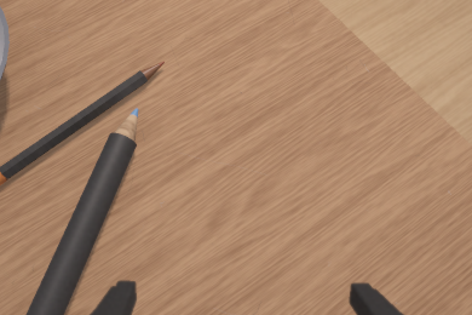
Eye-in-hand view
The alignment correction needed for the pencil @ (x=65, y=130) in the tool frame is 3.9 inches left and 1.3 inches up.
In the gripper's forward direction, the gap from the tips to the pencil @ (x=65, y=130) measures 4.8 inches.
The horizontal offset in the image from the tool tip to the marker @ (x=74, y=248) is 3.2 inches left.
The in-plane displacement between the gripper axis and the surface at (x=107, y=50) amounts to 3.3 inches left and 3.3 inches up.
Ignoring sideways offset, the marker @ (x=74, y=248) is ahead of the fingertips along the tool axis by 2.9 inches.
